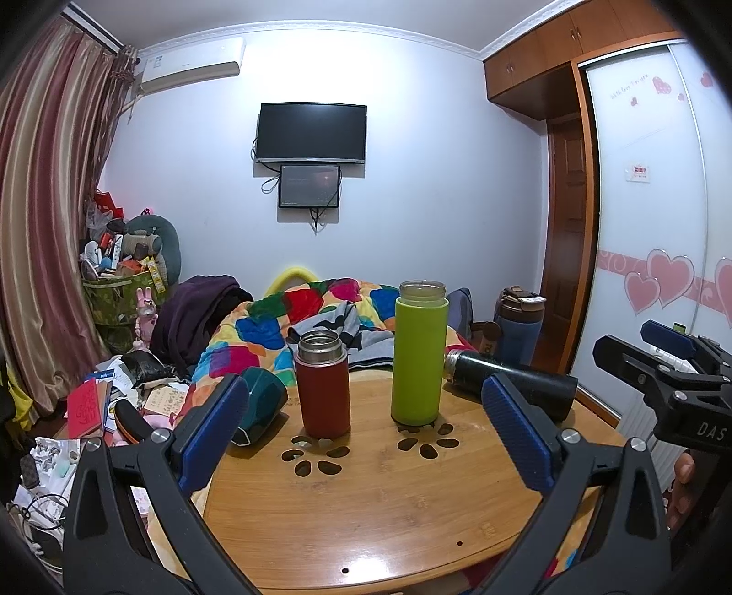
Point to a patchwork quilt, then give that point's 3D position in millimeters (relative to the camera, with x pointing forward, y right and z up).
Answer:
[320,307], at (959, -159, -40)

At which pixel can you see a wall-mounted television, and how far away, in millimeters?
(311, 133), 1641 millimeters

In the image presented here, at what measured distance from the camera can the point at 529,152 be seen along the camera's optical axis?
80.57 inches

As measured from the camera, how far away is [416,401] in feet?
1.071

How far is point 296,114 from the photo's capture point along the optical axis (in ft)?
5.179

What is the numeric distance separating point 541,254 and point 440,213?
1.164 meters

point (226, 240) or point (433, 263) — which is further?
point (433, 263)

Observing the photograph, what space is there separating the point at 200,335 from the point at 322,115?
5.255 ft

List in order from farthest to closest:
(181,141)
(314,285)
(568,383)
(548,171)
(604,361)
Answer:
(548,171) → (181,141) → (314,285) → (568,383) → (604,361)

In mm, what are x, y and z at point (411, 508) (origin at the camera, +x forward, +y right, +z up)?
(209, 43, -201)

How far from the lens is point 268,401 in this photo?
308 millimetres

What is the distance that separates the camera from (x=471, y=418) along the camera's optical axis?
13.50 inches

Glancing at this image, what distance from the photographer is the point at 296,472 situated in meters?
0.255

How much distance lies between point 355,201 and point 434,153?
0.729m

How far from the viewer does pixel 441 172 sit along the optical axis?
6.384ft

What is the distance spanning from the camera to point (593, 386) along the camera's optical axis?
3.787ft

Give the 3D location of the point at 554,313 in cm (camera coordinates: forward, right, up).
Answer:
(217.4, 173.8, -15.9)

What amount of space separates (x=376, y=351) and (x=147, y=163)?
7.034 feet

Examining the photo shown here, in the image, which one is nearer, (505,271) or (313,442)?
(313,442)
